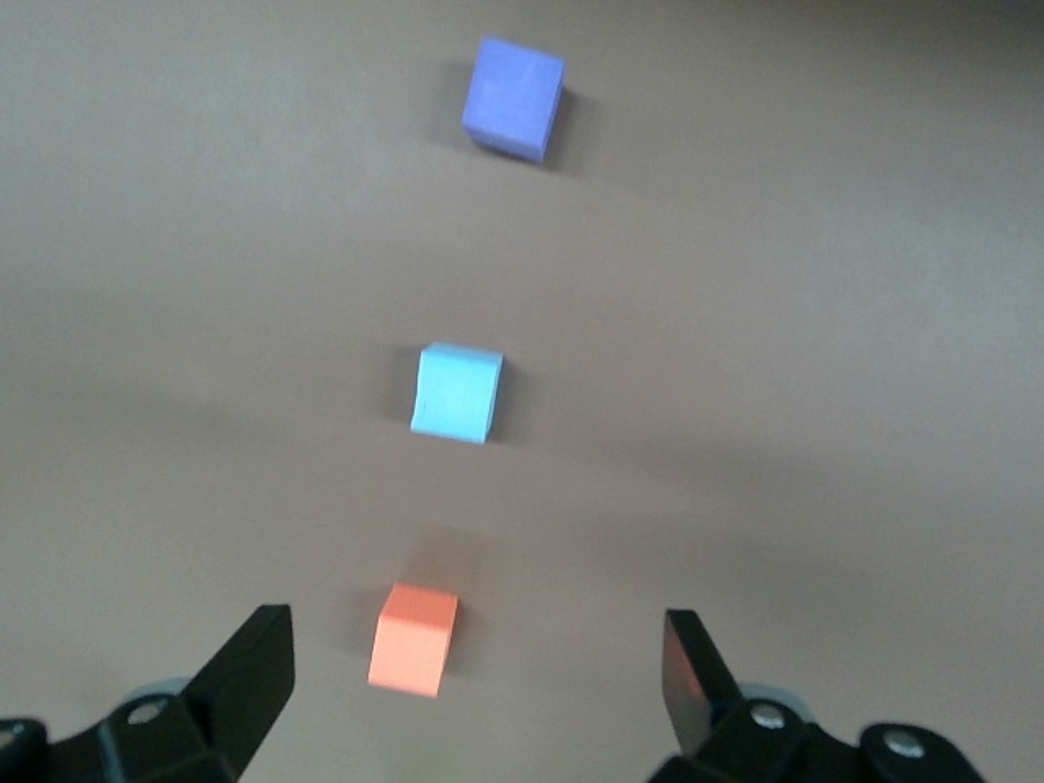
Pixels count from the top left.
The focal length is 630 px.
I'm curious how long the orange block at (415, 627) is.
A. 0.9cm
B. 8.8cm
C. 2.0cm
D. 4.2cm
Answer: B
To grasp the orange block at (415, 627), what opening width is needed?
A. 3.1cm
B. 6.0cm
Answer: B
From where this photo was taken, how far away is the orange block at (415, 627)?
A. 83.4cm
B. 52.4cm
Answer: B
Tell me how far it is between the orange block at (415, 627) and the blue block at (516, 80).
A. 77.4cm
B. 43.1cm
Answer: B
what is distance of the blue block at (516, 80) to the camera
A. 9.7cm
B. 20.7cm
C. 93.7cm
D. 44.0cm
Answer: D
